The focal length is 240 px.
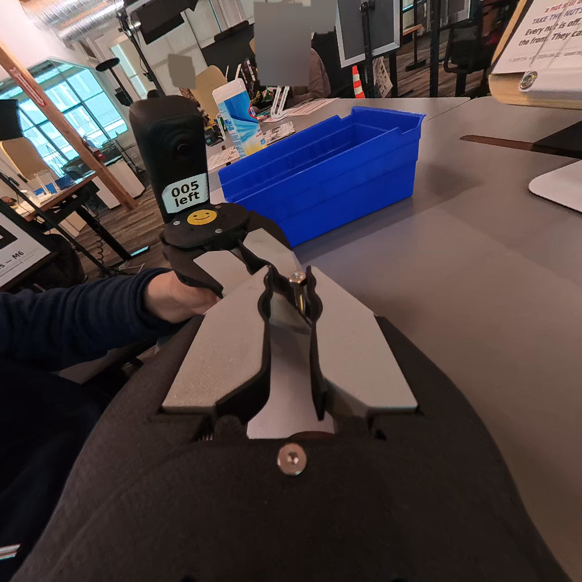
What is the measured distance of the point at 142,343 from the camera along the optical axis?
42.7 centimetres

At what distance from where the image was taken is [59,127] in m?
3.526

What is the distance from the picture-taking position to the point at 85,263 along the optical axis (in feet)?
10.205

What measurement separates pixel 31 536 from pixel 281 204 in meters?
0.405

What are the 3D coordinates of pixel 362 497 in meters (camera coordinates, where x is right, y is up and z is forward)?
(0.013, -0.038, 0.045)

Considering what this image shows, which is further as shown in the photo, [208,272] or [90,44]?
[90,44]

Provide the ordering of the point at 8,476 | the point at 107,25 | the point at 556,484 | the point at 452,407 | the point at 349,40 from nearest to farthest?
the point at 452,407 → the point at 556,484 → the point at 8,476 → the point at 349,40 → the point at 107,25

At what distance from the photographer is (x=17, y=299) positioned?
0.324m

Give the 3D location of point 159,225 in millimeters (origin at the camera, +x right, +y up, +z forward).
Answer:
(-1769, 888, 3287)

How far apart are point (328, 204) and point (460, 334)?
8.91 inches

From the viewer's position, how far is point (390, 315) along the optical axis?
0.235 meters

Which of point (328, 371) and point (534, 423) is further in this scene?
point (534, 423)

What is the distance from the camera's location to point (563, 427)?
0.467 feet

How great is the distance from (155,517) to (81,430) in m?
0.373

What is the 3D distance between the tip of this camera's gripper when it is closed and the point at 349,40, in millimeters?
1341

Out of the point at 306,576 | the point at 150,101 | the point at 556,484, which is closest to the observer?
the point at 306,576

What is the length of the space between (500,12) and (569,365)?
3.102 m

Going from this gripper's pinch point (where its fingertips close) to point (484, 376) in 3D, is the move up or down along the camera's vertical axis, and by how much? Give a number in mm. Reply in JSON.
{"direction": "down", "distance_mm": 75}

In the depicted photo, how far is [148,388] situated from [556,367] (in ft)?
0.781

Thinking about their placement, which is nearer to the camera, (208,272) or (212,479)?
(212,479)

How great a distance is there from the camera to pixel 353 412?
0.066m

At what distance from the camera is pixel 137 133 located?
154mm

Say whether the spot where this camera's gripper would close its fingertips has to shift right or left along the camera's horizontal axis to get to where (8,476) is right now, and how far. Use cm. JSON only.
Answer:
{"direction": "left", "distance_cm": 27.1}

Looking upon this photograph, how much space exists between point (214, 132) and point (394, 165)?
213.9 cm

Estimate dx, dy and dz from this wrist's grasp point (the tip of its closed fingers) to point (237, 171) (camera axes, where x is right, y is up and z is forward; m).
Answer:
(-0.102, 0.216, 0.316)

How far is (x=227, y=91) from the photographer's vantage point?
58.7 cm

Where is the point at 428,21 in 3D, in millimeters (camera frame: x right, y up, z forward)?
(436, 856, 775)
